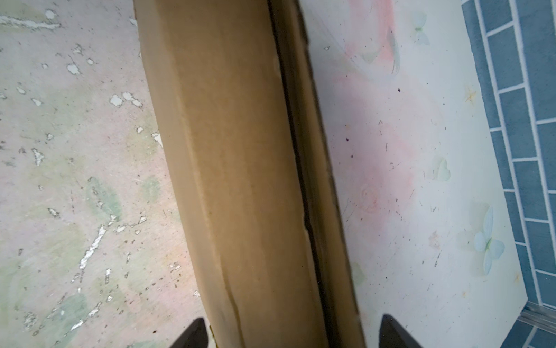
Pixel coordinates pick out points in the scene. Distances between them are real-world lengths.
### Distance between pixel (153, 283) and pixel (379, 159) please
Close to 28.2 centimetres.

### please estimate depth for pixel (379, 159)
It's about 30.4 centimetres away.

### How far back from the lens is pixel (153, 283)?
That's 19.7 centimetres.

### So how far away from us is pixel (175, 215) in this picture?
Around 20.6 centimetres.

